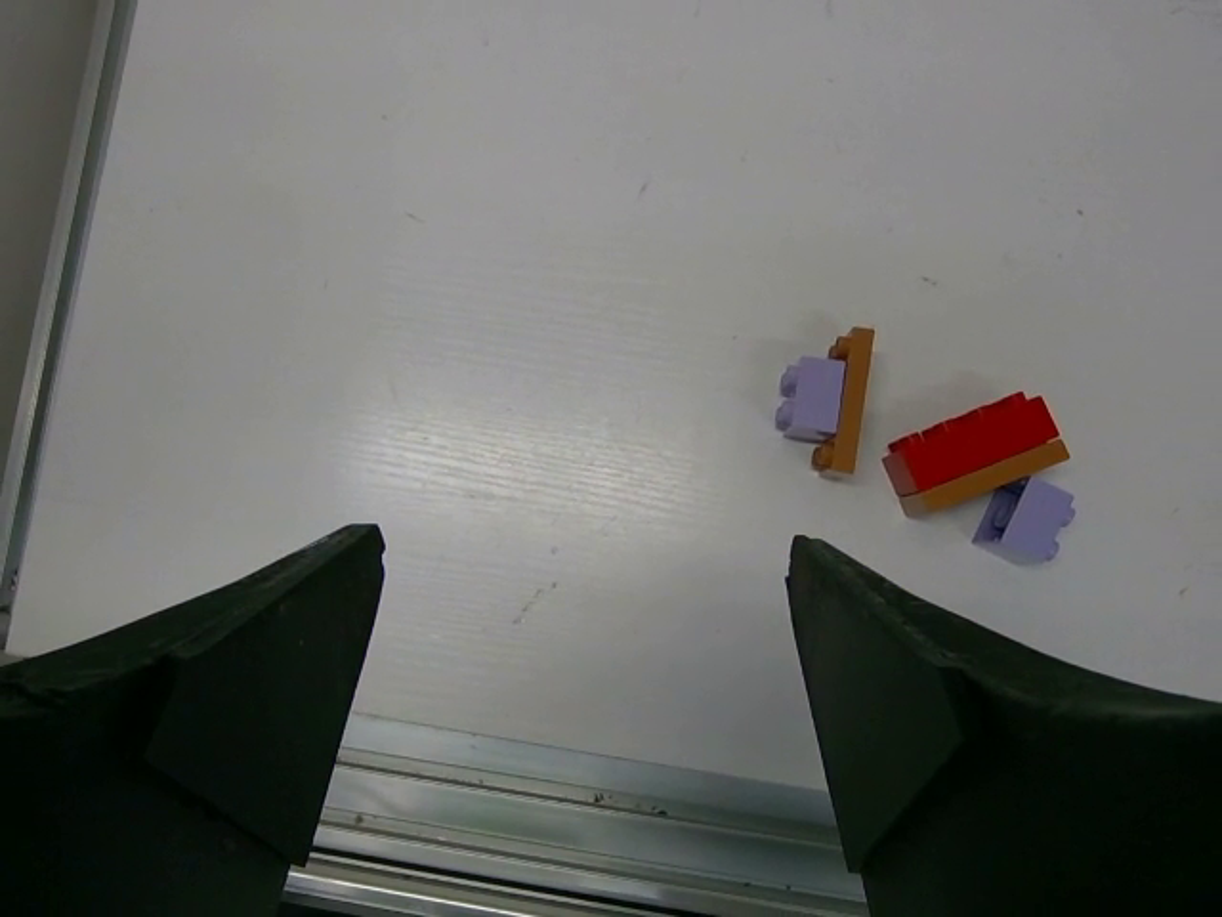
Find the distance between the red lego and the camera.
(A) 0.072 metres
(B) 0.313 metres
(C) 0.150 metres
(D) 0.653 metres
(B)
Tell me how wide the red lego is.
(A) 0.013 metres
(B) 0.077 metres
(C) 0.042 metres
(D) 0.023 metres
(D)
